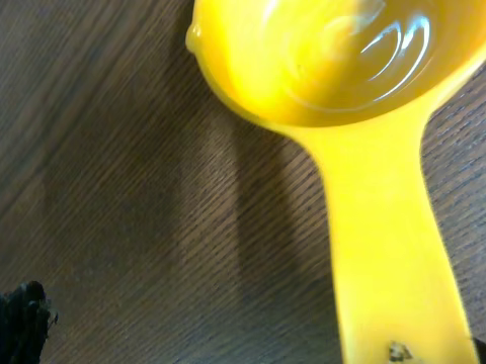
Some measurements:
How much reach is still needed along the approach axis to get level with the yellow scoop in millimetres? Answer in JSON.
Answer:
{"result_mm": 28}
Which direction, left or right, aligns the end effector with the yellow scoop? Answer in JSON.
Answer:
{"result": "right"}
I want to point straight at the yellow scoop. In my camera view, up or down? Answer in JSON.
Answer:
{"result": "up"}
